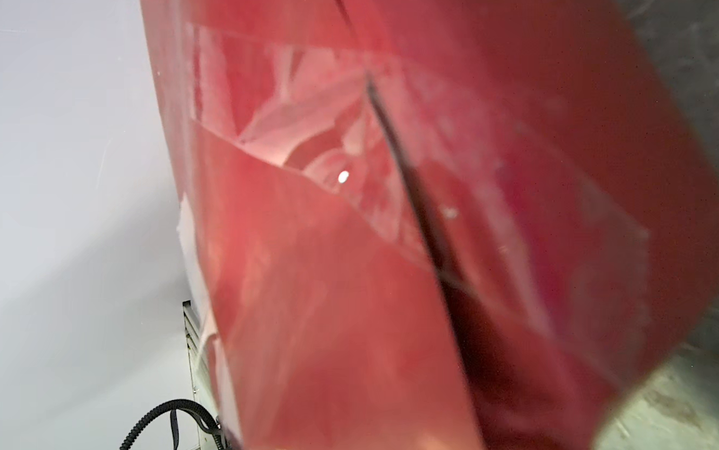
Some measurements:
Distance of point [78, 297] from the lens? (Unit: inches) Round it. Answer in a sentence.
From where the picture was taken, point [78, 297] is about 21 in away.
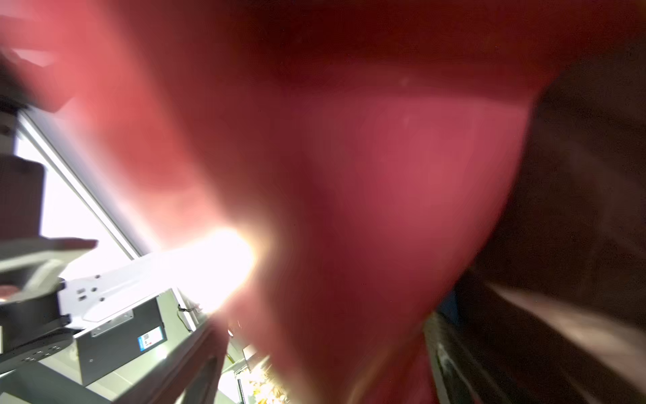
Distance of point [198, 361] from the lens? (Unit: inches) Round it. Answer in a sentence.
From where the picture was taken, point [198, 361] is about 3 in away.
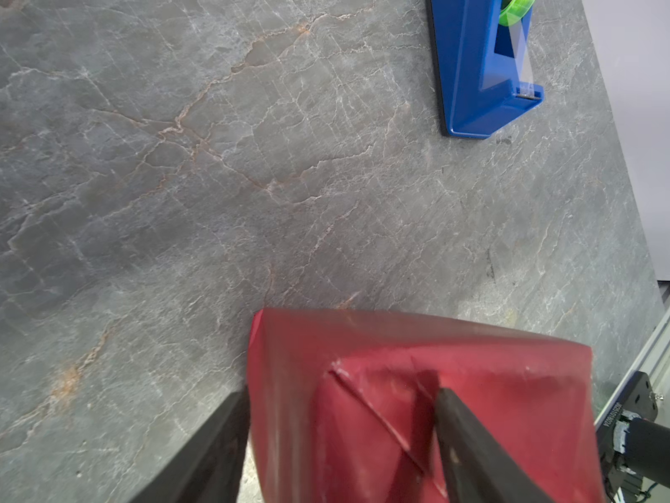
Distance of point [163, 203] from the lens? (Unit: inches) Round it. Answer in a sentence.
From where the picture was taken, point [163, 203] is about 7 in away.
